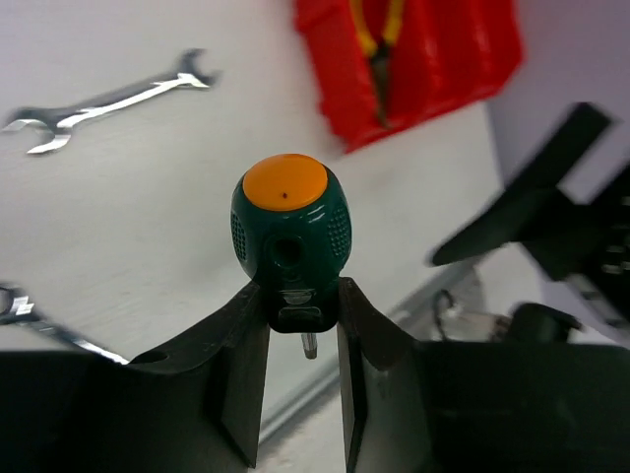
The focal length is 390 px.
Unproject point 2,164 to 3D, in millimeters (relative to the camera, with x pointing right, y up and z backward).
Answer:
(-217, 54, -261)

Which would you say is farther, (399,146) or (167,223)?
(399,146)

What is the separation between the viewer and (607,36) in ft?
1.722

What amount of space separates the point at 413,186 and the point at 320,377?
30.3 centimetres

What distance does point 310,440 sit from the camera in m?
0.426

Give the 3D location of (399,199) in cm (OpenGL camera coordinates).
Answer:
(11.6, 6.0, -54.5)

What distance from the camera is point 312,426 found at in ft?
1.405

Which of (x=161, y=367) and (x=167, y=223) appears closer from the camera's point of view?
(x=161, y=367)

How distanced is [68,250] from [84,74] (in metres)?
0.136

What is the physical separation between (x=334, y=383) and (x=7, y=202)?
0.360 m

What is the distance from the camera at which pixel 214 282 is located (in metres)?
0.362

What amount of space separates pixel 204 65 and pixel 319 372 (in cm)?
34.6

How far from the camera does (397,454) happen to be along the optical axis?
48mm

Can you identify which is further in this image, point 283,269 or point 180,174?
point 180,174

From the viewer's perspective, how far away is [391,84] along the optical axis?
1.464ft

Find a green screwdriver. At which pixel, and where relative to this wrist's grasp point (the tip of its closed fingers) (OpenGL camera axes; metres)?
(290, 226), offset (0.000, 0.020, 0.060)

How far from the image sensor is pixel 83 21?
11.57 inches

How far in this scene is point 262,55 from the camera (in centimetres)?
39.9
